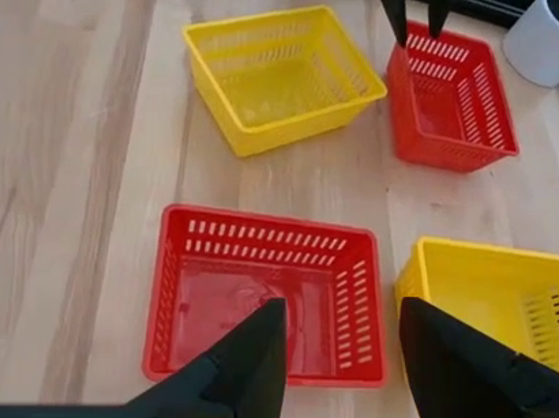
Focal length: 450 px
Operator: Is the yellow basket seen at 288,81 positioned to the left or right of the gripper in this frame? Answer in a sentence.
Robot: The lateral correction needed for the yellow basket seen at 288,81 is to the left.
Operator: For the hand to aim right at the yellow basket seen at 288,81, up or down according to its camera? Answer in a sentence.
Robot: To point right at the yellow basket seen at 288,81, the image-frame shift for the gripper is up.
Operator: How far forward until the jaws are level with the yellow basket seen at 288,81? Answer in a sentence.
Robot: Looking down the gripper's axis, the fingertips are behind the yellow basket seen at 288,81 by 37.4 cm.
